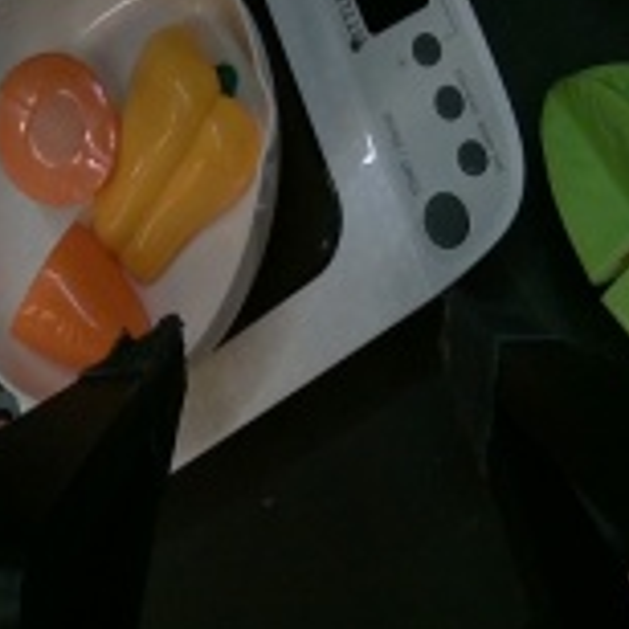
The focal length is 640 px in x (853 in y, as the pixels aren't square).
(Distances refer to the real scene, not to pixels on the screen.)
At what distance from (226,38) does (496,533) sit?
0.473 feet

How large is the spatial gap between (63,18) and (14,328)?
79 millimetres

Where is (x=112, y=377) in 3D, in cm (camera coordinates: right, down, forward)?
(-3.5, 0.8, 11.1)

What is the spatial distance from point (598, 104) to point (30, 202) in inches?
6.90

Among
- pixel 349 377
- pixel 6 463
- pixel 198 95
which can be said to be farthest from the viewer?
pixel 349 377

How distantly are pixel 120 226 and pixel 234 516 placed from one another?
89 mm

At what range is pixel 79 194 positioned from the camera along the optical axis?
0.643 ft

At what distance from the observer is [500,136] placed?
0.621 ft

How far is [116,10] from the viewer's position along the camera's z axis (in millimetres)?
207

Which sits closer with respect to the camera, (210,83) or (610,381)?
(610,381)

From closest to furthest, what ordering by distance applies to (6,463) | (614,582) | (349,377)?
1. (6,463)
2. (614,582)
3. (349,377)

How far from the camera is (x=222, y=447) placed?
238mm

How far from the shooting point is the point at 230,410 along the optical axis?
20.0 centimetres

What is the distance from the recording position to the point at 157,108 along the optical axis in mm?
191

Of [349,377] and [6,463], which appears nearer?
[6,463]

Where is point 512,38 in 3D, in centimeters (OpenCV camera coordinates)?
(6.6, -6.9, 21.3)

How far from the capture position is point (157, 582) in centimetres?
24.2

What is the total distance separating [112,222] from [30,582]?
137 millimetres

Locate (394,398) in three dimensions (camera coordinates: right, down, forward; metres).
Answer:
(0.027, 0.021, 0.220)

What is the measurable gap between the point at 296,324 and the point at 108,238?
0.06 metres

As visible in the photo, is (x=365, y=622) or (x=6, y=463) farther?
(x=365, y=622)

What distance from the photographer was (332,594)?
0.728 ft

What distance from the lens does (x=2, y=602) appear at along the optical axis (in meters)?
0.07
